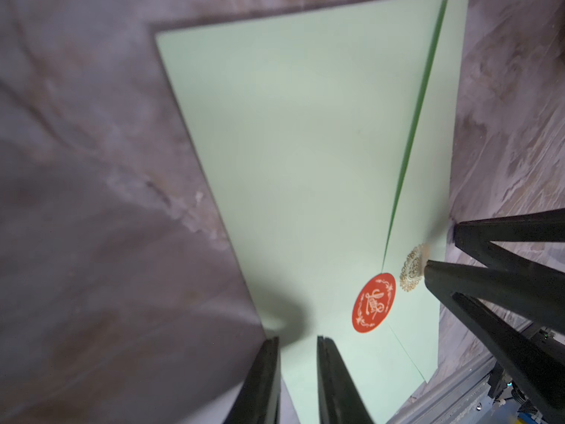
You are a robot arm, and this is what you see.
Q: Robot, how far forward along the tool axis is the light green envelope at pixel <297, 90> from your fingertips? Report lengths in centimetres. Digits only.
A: 1.5
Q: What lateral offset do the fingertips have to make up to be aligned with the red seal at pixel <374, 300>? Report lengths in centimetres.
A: 3.7 to the right
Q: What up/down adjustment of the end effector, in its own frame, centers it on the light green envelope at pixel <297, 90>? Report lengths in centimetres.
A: 8.4 up
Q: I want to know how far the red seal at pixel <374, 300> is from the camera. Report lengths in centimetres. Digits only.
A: 12.2
